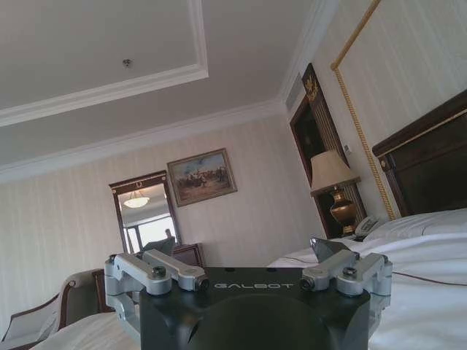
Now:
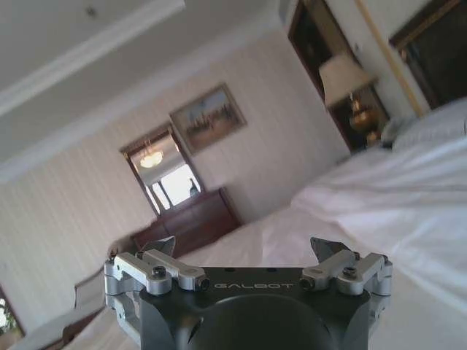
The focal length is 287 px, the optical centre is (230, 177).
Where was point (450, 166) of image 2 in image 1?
[395, 259]
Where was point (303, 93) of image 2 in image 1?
[294, 175]
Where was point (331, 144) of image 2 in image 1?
[311, 228]
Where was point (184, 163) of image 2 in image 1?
[166, 214]
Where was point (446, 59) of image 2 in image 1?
[416, 176]
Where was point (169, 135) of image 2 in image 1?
[161, 182]
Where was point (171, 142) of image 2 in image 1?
[161, 189]
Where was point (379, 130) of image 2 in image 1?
[354, 225]
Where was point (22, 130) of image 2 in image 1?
[24, 142]
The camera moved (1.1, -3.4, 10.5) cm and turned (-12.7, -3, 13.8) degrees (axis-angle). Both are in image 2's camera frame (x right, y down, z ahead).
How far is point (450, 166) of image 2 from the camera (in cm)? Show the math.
In image 1: (395, 259)
Lens distortion: small
Corrected for the turn = (395, 259) rotated by (12.7, 3, -13.8) degrees = (419, 152)
Shift in x = 419 - 450 = -31 px
Pixels from centre = 419 - 230 = 189 px
Depth = (focal length * move right - pixels from centre * move ahead) / shift = (287 * 1.1 - 189 * 10.5) / (-31) = (315.7 - 1984.5) / (-31) = -1668.8 / (-31) = 53.8 cm
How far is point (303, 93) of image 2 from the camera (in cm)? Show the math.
In image 1: (294, 175)
Lens distortion: small
Corrected for the turn = (294, 175) rotated by (12.7, 3, -13.8) degrees = (302, 92)
Shift in x = 302 - 303 = -1 px, too small to triangulate
Depth by eye ≈ 335.2 cm
